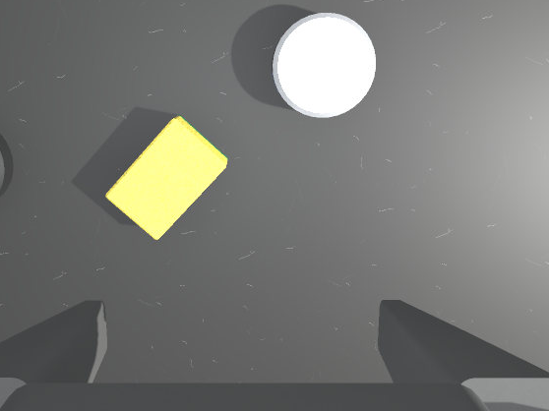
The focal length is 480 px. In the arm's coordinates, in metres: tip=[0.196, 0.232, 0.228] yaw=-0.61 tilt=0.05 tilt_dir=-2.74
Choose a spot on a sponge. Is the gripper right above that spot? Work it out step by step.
Sponge: pixel (167, 177)
Where the gripper would land: (249, 153)
Gap right in the image ≈ -0.072 m
Gap up in the image ≈ -0.015 m
Image right, in the arm's axes = (cos(yaw), sin(yaw)) = (cos(-0.61), sin(-0.61)) = (0.820, -0.573)
Image up, in the arm's axes = (-sin(yaw), cos(yaw)) = (0.573, 0.820)
Move = gap right × image right + gap up × image up = -0.072 × (0.820, -0.573) + (-0.015) × (0.573, 0.820) = (-0.068, 0.029) m
Goal = tip + move = (0.196, 0.232) + (-0.068, 0.029) = (0.128, 0.261) m
Length of the move = √((-0.068)² + 0.029²) = 0.074 m
Lined up (within 0.02 m)? 0.074 ≥ 0.02, so no
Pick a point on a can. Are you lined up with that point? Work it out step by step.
Can: pixel (324, 65)
Where the gripper would land: (249, 153)
Gap right in the image ≈ 0.062 m
Gap up in the image ≈ 0.080 m
Image right, in the arm's axes = (cos(yaw), sin(yaw)) = (cos(-0.61), sin(-0.61)) = (0.820, -0.573)
Image up, in the arm's axes = (-sin(yaw), cos(yaw)) = (0.573, 0.820)
Move = gap right × image right + gap up × image up = 0.062 × (0.820, -0.573) + 0.080 × (0.573, 0.820) = (0.097, 0.030) m
Goal = tip + move = (0.196, 0.232) + (0.097, 0.030) = (0.293, 0.262) m
Length of the move = √(0.097² + 0.030²) = 0.102 m
Lined up (within 0.02 m)? 0.102 ≥ 0.02, so no
